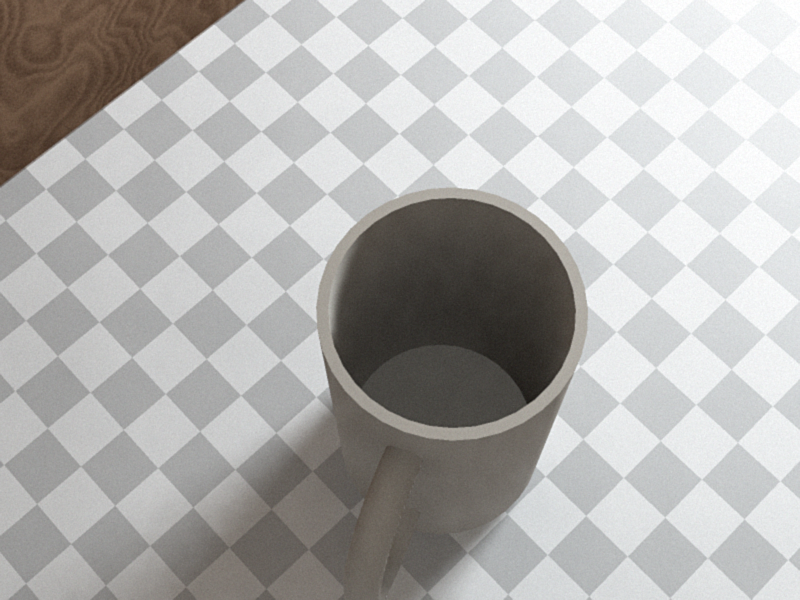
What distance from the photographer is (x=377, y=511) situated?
0.941 feet

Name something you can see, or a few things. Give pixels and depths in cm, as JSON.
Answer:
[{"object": "mug", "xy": [447, 355], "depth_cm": 40.1}]

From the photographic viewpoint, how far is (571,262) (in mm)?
294

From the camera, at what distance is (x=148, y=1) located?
0.569 meters

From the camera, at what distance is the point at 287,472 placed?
15.38 inches

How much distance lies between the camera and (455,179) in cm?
43.1

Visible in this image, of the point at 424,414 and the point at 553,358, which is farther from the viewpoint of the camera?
the point at 424,414

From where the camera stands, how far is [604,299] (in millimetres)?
413

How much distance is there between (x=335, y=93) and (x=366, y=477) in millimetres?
161

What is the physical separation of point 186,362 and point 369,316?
8.6cm

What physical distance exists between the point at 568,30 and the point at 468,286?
0.491 ft

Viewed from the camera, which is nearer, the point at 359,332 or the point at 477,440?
the point at 477,440

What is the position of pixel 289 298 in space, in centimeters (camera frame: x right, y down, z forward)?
(-3.9, -0.1, 41.4)

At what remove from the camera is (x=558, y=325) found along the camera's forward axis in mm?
317

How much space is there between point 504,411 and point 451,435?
11.9 cm

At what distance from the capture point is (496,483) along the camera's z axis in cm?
33.1

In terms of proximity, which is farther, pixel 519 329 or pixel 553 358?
pixel 519 329

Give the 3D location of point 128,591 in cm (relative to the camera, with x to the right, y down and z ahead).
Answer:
(-8.6, 9.3, 37.6)
